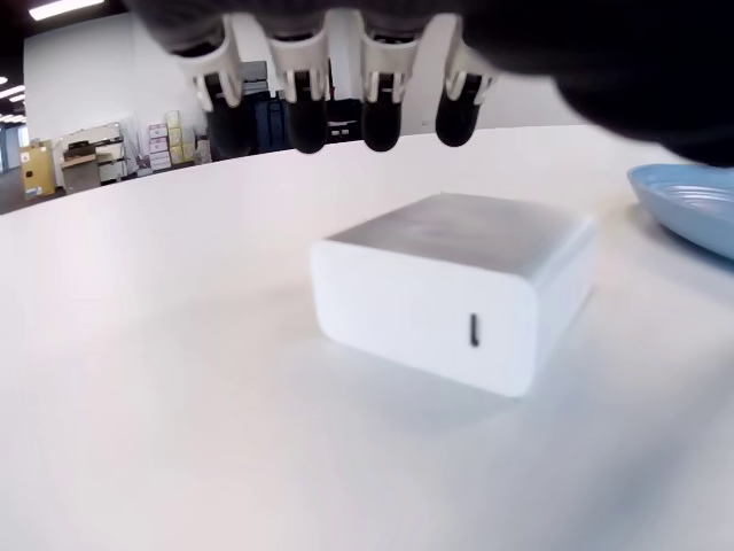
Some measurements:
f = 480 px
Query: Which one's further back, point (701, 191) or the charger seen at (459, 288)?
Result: point (701, 191)
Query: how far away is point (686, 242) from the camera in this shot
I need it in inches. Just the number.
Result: 6.9
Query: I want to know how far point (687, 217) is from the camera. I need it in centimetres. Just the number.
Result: 15.8
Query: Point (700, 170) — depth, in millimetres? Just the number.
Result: 239
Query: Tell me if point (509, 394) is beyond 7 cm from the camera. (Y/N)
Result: Y
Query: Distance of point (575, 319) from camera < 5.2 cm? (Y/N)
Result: N
